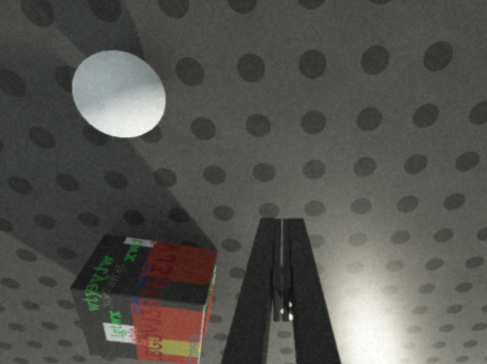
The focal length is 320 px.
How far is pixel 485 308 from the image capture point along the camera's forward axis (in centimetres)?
26.4

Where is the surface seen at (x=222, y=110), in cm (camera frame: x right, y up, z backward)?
(-1.0, 4.0, -19.0)

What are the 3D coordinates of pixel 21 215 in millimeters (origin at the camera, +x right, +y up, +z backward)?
(-154, -25, -253)

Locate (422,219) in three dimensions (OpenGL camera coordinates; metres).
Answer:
(0.130, -0.027, -0.216)

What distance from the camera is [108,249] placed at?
0.24m

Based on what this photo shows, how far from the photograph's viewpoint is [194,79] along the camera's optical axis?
0.18m

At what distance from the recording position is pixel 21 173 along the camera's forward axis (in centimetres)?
23.1

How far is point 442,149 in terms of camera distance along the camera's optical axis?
18.5 cm

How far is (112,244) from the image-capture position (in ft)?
0.81

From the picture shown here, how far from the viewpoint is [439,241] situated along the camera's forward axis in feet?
0.74

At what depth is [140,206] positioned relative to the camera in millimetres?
237

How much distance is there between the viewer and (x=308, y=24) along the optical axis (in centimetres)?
15.9
